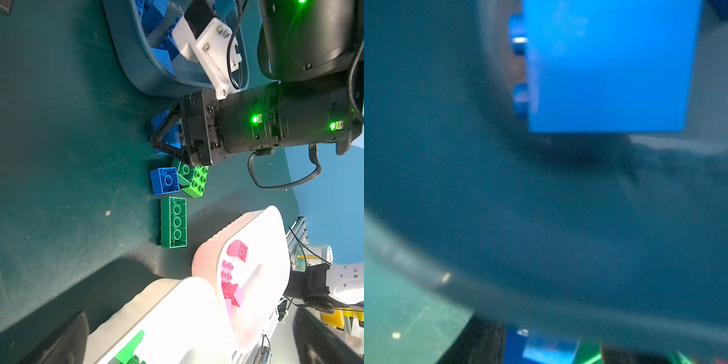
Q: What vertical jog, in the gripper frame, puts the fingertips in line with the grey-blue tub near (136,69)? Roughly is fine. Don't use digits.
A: Ten centimetres up.
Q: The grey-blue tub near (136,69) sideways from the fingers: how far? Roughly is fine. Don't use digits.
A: Six centimetres left.
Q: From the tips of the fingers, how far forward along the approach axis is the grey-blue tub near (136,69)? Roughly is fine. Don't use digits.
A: Twenty-one centimetres.
